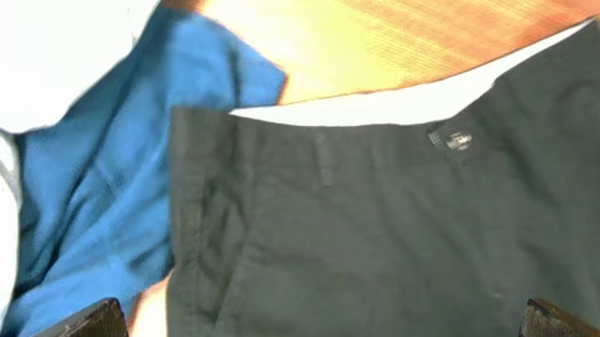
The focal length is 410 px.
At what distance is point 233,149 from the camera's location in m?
0.33

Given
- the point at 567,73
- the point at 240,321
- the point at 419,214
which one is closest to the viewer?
the point at 240,321

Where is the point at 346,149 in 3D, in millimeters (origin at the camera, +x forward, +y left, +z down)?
(350, -40, -17)

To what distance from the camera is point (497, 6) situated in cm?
38.7

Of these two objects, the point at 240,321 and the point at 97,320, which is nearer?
the point at 97,320

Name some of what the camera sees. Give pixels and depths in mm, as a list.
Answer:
- small button (458, 140): 360 mm

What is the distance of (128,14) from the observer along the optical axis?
0.29 meters

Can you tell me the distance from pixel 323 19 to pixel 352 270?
0.724 feet

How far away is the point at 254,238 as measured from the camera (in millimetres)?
331

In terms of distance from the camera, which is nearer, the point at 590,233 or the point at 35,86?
the point at 35,86

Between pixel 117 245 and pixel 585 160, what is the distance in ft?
1.37

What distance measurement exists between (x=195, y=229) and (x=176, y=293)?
4.9 centimetres

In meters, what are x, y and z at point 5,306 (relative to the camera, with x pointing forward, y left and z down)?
(0.263, 0.183, 0.086)

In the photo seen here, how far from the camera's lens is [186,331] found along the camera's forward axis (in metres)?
0.31

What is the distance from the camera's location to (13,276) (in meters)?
0.26

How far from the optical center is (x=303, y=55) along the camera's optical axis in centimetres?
35.7

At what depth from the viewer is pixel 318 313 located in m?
0.33

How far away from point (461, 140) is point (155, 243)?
26.7cm
